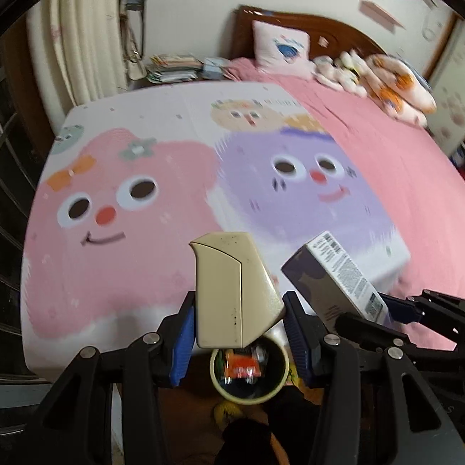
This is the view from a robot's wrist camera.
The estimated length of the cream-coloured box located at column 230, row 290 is 5.8 centimetres.
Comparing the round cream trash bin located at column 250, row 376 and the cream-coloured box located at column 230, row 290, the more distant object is the round cream trash bin.
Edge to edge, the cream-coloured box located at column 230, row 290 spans 3.9 centimetres.
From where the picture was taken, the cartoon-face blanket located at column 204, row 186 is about 32.6 centimetres away.
